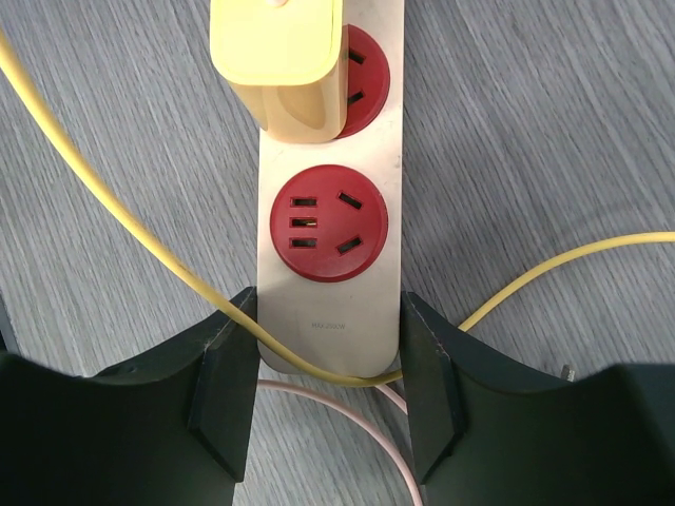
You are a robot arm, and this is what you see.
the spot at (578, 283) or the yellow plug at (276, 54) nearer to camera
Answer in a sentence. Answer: It's the yellow plug at (276, 54).
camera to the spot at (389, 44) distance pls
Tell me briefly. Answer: 0.128 m, roughly.
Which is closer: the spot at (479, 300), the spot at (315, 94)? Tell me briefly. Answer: The spot at (315, 94), by the look of it.
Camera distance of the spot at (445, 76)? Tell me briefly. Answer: 0.151 m from the camera.
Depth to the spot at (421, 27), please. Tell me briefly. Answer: Estimated at 0.153 m.
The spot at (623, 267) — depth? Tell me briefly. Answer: 0.139 m from the camera.
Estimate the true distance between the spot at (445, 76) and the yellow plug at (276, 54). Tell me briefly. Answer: Somewhere around 0.089 m.
